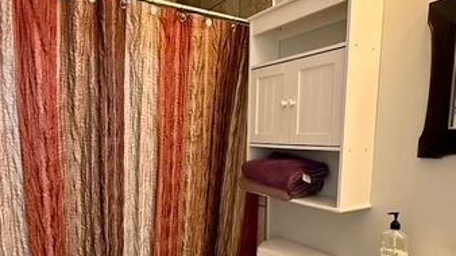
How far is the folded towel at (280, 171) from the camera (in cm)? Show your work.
Edge pixels: (242, 164), (324, 184)
Real size ≈ 35.7 cm
Apparent size = sqrt((324 - 242)^2 + (184 - 164)^2) = 84 px
Focal length ≈ 360 px
Distance = focal length * real size / apparent size = 360 * 35.7 / 84 = 153.0 cm
